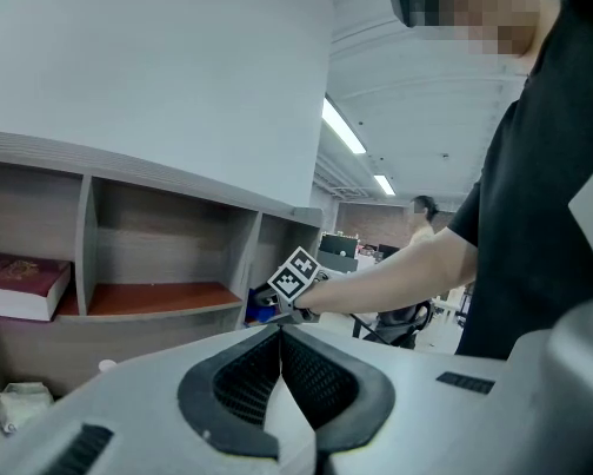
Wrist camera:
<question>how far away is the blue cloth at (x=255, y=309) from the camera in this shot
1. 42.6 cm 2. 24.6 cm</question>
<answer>1</answer>
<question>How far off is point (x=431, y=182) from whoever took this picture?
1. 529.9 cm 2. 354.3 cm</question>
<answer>2</answer>
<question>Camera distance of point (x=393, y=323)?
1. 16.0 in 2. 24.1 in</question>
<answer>2</answer>
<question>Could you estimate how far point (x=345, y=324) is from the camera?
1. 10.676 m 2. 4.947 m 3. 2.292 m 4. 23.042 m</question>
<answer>3</answer>
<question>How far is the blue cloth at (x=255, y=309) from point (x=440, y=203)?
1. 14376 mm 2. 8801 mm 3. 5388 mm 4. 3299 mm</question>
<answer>3</answer>
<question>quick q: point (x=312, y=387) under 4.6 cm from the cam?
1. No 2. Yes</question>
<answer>1</answer>
